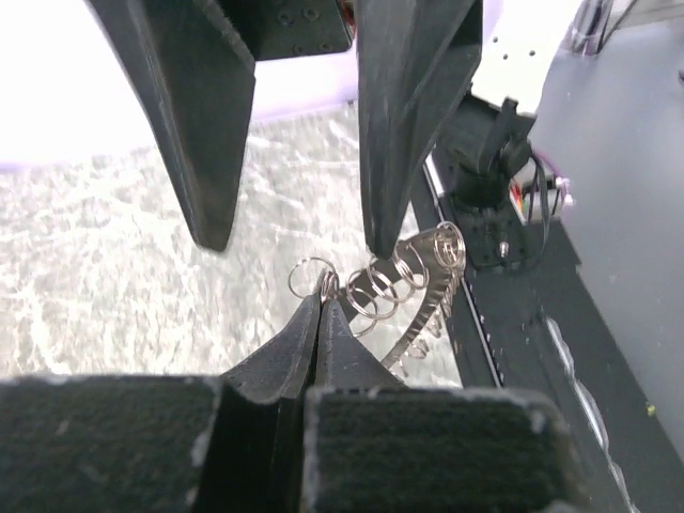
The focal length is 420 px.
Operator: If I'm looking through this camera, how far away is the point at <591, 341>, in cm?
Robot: 40.0
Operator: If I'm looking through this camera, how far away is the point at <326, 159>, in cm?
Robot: 59.6
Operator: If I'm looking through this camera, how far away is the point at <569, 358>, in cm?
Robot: 39.4
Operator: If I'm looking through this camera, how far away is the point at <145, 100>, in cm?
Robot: 11.6
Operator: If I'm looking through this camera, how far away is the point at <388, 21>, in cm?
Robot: 9.0
